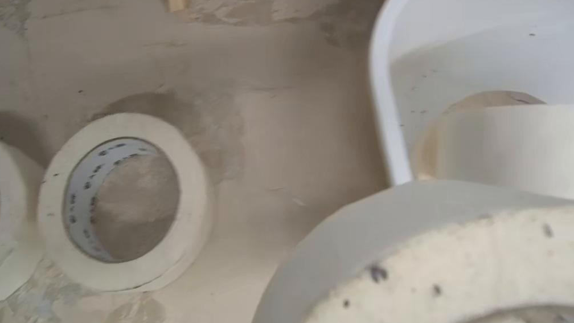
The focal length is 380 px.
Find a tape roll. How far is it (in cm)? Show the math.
Pixel: (128, 134)
Opposite edges: (123, 113), (126, 290)
Apparent span = √((126 − 123)² + (290 − 113)²) = 177 px
True span ≈ 11.3 cm
Distance = focal length × true span / apparent span = 380 × 11.3 / 177 = 24.3 cm
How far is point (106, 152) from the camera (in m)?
0.278
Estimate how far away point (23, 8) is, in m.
0.339
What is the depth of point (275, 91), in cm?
30.9
